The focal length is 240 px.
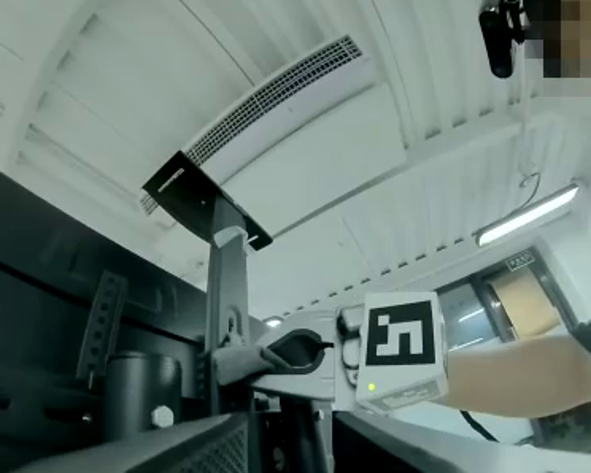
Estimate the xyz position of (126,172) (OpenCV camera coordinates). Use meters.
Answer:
(-1.082, -0.468, 1.408)

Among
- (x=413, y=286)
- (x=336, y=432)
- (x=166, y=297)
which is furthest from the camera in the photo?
(x=413, y=286)

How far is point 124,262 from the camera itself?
30.2 cm

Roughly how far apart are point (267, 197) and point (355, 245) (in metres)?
1.300

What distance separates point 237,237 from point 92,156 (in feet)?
5.132

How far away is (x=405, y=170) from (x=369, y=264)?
140.7 centimetres

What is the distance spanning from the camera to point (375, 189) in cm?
169.5

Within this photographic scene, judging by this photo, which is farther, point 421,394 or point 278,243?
point 278,243

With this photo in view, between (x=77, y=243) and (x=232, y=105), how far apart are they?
1.074 metres

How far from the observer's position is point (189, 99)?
122.5cm

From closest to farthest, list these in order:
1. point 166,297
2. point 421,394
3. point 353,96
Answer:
point 421,394 → point 166,297 → point 353,96

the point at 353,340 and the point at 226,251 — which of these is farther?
the point at 226,251

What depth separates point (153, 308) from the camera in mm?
290

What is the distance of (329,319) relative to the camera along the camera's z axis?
23.0 centimetres

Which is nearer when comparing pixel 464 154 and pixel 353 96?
pixel 353 96

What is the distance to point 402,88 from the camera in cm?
137.0

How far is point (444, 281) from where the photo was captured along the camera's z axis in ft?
9.378

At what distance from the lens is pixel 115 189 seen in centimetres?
146.8

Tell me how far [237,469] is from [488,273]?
3735 mm

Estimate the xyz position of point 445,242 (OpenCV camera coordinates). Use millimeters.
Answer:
(1790, -2, 2658)

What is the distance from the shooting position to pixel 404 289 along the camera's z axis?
2.915m

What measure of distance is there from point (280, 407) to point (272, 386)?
0.103 metres

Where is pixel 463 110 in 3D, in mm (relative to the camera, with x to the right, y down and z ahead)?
(1149, -944, 1487)
